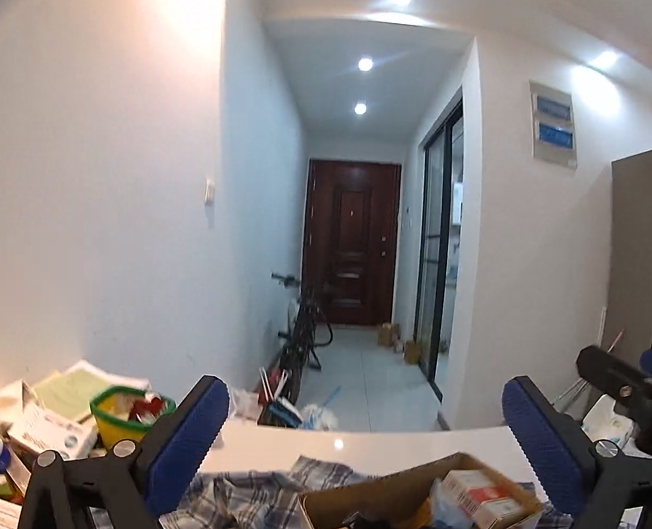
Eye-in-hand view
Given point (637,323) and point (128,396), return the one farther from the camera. Farther: point (637,323)
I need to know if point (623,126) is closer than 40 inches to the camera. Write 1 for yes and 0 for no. 0
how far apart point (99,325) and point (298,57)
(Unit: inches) I'd say 86.8 inches.
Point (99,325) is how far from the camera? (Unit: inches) Approximately 26.9 inches.
